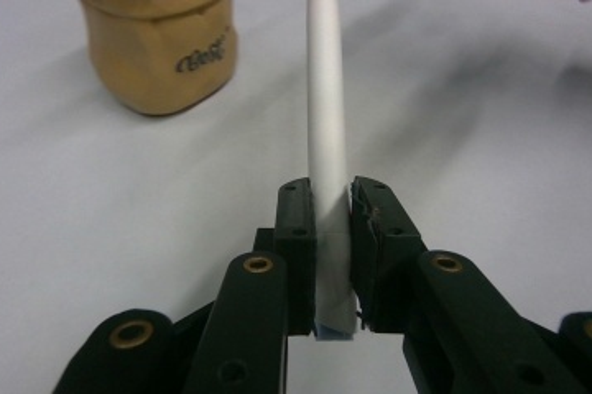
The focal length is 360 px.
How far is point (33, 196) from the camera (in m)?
0.174
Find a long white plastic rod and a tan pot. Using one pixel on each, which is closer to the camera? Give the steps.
Long white plastic rod: at (334, 316), depth ≈ 8.4 cm
Tan pot: at (163, 41), depth ≈ 17.1 cm
Depths: 8.4 < 17.1
Answer: long white plastic rod
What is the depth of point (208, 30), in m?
0.184
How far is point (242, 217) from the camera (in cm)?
17.9
